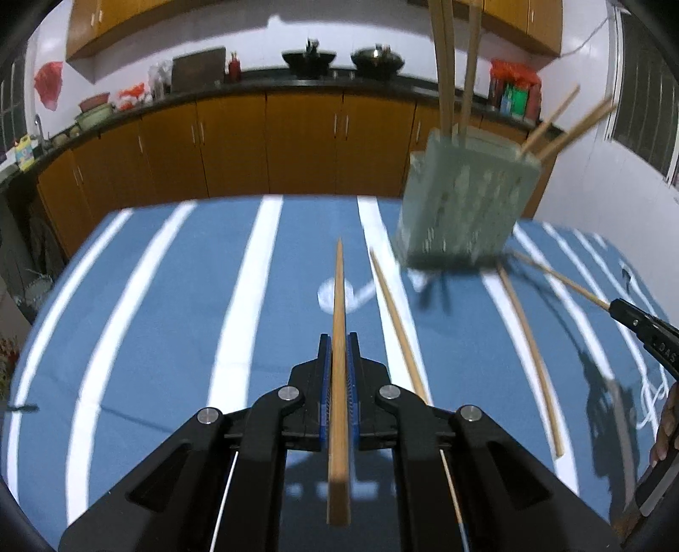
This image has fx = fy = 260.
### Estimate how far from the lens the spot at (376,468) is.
approx. 5.2 inches

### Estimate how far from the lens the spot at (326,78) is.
approx. 43.5 inches

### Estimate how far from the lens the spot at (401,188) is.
approx. 57.2 inches

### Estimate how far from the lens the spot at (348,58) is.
approx. 51.2 inches

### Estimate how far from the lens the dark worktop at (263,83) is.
approx. 39.1 inches

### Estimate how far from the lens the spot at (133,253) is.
approx. 10.0 inches

